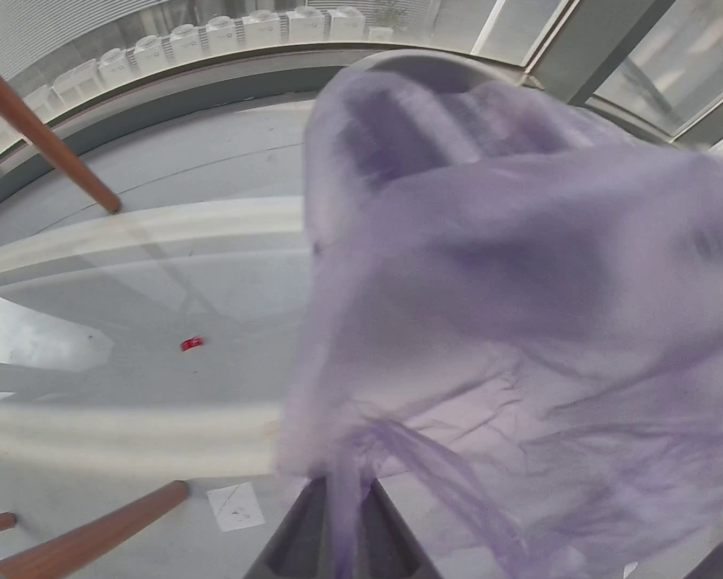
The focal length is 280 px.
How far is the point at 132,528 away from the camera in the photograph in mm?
133

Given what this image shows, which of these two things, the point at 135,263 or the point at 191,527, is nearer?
the point at 191,527

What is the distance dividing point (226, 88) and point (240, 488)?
60.1 centimetres

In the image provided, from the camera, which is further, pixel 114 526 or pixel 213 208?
pixel 213 208

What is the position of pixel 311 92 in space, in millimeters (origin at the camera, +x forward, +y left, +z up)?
(469, 85, 369)

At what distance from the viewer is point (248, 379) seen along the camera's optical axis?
11.79 inches

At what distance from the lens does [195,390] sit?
282 millimetres

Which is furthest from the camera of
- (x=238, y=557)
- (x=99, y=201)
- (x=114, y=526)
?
(x=99, y=201)

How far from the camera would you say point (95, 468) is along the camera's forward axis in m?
0.219

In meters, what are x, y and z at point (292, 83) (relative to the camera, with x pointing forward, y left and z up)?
(0.441, 0.115, 0.372)

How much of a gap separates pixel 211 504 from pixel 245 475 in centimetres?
6.0

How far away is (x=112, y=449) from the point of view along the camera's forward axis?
23.4 cm

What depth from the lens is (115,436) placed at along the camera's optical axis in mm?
240

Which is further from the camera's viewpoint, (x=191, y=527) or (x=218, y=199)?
(x=218, y=199)

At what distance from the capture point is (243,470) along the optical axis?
0.264 metres

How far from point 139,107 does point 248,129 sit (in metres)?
0.199

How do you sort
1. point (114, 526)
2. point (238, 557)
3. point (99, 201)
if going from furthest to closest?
point (99, 201), point (238, 557), point (114, 526)

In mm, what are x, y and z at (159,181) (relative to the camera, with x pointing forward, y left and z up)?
(356, 301, 175)

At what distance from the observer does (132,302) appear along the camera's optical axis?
29.6 centimetres

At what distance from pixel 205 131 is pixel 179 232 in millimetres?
199

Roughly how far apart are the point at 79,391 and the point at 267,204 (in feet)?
1.204

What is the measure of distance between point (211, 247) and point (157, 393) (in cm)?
19.9

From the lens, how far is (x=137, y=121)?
36.2cm
